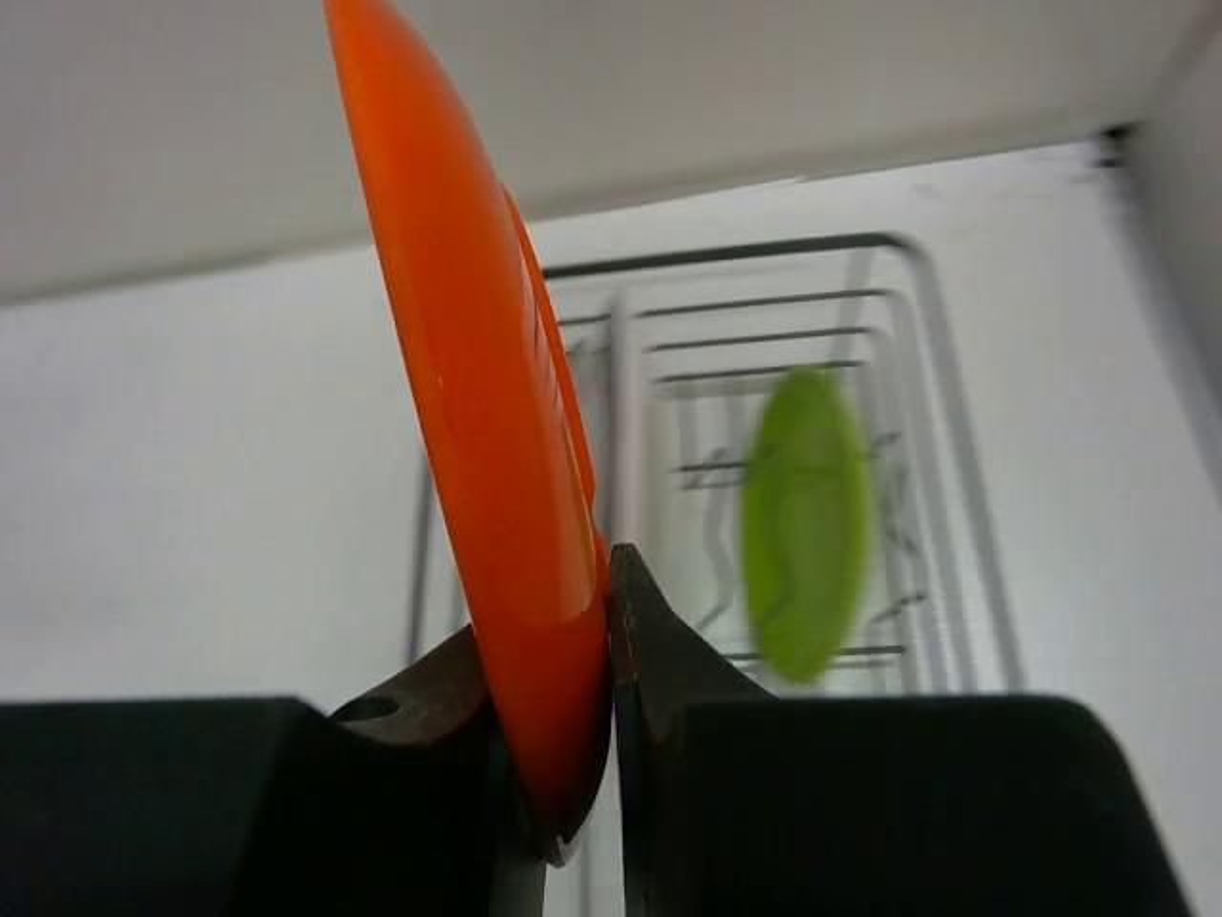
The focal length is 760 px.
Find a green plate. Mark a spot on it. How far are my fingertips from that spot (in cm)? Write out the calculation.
Where the fingertips would meet: at (588, 561), depth ~ 14.9 cm
Green plate: at (808, 482), depth ~ 33.0 cm
Forward = object depth - fingertip depth = 33.0 - 14.9 = 18.1 cm
Right of the fingertips ~ 9.0 cm
Down from the fingertips ~ -1.1 cm
Straight-line distance = sqrt(forward**2 + right**2 + down**2) = sqrt(18.1**2 + 9.0**2 + (-1.1)**2) = 20.2 cm
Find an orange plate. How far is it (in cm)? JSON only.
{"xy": [482, 344], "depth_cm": 7.9}
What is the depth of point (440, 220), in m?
0.078
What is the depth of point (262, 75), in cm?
45.0
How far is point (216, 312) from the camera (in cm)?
58.3
